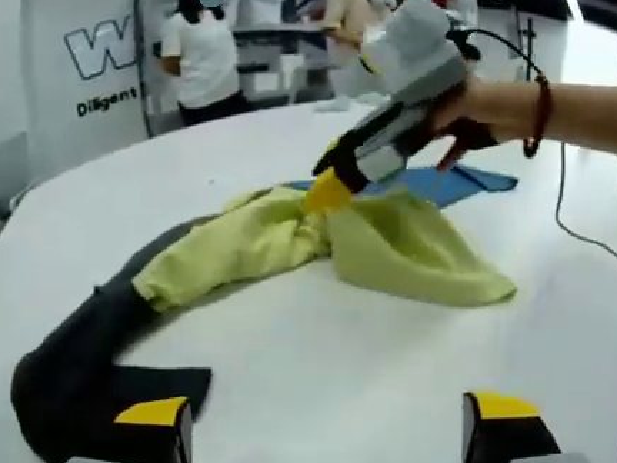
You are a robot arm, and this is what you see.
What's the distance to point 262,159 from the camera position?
55.3 cm
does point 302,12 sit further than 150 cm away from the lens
Yes
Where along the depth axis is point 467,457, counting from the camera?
7.0 cm
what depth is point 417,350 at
19.0 cm
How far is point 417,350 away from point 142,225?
36.1 cm
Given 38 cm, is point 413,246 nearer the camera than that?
Yes
